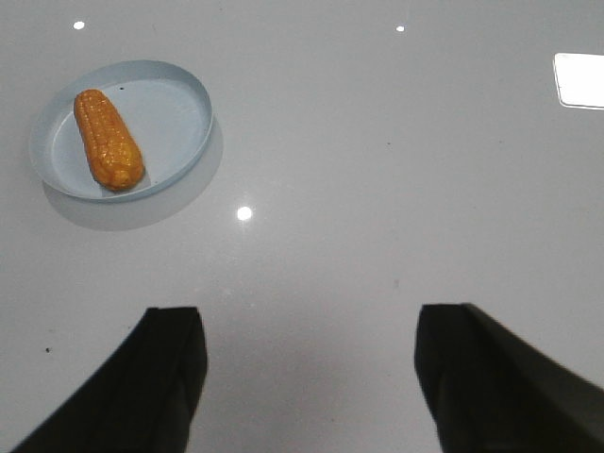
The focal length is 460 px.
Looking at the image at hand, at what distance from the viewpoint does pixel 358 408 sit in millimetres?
339

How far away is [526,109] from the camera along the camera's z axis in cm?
47.8

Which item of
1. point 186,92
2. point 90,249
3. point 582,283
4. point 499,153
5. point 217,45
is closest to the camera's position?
point 582,283

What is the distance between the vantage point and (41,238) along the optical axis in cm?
42.8

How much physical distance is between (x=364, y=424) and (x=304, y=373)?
5.6cm

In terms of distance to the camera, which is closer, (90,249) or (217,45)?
(90,249)

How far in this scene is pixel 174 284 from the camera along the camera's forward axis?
39.7 cm

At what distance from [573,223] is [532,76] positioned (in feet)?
0.59

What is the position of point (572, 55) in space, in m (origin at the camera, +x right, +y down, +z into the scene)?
(0.299, -0.176, 0.513)

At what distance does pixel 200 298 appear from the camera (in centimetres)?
38.9

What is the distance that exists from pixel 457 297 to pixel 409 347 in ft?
0.20

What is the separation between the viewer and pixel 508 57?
0.52 m

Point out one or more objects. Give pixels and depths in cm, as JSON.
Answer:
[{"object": "plate", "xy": [175, 109], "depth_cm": 50.3}, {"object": "corn", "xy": [108, 139], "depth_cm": 43.0}]

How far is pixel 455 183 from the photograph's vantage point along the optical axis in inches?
17.13

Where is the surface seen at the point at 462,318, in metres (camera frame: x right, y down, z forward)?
(0.036, 0.022, 0.102)

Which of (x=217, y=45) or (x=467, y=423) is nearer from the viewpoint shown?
(x=467, y=423)

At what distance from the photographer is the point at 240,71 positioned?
1.736 feet

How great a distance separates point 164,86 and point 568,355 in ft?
1.52
